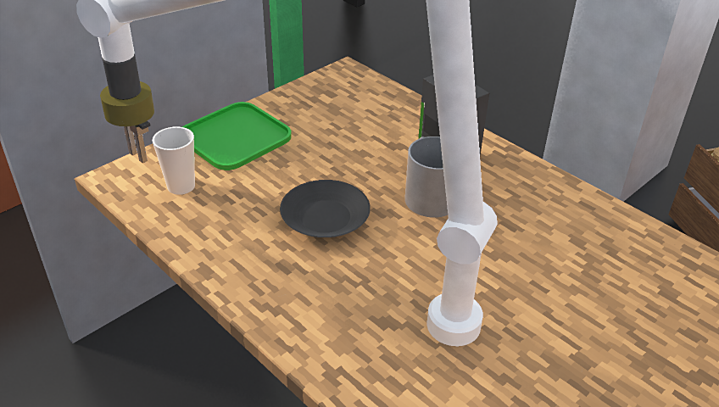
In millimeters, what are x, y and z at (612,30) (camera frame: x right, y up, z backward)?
(716, 491, -2127)

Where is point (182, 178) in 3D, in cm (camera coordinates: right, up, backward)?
(-29.6, 4.2, -125.8)

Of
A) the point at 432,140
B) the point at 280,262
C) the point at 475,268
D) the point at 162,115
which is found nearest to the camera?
the point at 475,268

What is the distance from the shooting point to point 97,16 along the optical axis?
99.5 cm

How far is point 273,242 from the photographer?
1193 millimetres

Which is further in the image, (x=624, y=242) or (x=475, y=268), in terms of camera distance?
(x=624, y=242)

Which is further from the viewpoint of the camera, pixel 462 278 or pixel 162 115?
pixel 162 115

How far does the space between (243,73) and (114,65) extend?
863 millimetres

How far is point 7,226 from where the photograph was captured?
2.27m

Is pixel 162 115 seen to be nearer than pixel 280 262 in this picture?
No

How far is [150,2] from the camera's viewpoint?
3.111ft

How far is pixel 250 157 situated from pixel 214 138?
101mm

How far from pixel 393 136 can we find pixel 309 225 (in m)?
0.30

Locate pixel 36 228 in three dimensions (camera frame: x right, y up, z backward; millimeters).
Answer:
(-725, -56, -1685)

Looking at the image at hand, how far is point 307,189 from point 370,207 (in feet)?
0.37

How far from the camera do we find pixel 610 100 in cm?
223.6

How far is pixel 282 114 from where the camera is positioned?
147.8 cm

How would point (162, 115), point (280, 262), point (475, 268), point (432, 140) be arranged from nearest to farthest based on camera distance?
point (475, 268), point (280, 262), point (432, 140), point (162, 115)

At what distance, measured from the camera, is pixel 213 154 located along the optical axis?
136.7 cm

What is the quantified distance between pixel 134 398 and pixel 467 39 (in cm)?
136.7

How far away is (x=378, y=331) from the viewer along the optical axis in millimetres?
1055

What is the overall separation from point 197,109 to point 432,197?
0.85 meters

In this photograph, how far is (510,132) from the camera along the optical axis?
2.71 m
